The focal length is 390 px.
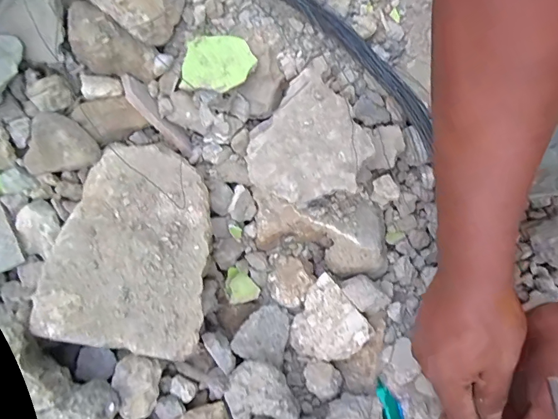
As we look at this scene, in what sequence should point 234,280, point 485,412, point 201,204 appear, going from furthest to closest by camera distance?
point 234,280, point 201,204, point 485,412

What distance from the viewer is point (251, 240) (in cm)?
44.2

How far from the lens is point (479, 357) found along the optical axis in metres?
0.29

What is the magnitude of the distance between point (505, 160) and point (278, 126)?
21.0 cm

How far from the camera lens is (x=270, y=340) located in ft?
1.33

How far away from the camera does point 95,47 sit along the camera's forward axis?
0.37 metres

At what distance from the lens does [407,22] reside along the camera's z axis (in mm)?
464

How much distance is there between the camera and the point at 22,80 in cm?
38.8

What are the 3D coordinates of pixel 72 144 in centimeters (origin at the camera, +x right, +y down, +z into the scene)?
(-20.3, -6.4, 38.6)

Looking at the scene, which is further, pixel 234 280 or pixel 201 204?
pixel 234 280

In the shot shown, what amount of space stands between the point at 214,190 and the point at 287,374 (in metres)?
0.21

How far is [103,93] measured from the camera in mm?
403

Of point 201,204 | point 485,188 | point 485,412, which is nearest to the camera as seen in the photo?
point 485,188

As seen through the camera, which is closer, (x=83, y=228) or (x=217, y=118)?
(x=83, y=228)

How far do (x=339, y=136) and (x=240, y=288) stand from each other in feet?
0.64

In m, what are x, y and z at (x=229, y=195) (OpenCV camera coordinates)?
(-0.054, -0.015, 0.430)

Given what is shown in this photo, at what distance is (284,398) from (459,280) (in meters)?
0.18

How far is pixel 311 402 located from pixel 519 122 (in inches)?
12.62

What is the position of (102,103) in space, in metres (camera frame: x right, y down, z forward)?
(-0.183, -0.109, 0.405)

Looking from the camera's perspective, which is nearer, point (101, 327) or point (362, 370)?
point (101, 327)

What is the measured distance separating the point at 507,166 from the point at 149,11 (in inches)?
13.33

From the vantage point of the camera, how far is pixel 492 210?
26.7cm

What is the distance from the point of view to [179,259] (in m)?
0.36
